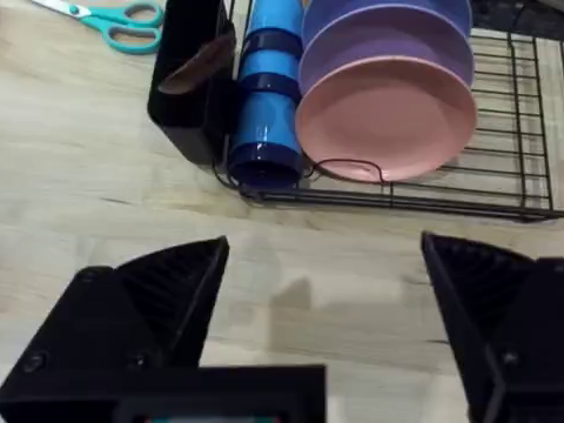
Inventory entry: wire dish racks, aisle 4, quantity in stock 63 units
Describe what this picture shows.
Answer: A black gripper is held over a light wooden surface, facing a black wire dish rack that holds colourful dishes and blue cups, with scissors lying nearby.
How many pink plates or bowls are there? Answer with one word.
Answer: One
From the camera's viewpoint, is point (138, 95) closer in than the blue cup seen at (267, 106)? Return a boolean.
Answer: false
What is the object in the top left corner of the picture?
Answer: It is a pair of scissors with teal handles.
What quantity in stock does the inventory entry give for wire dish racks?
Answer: The entry gives a quantity of 63 units in stock.
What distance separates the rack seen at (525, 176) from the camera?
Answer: about 51.4 cm
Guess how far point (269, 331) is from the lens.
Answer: about 46.6 cm
